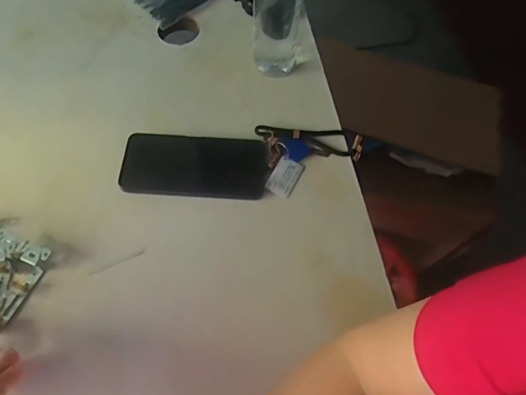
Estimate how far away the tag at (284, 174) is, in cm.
46.3
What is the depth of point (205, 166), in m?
0.451
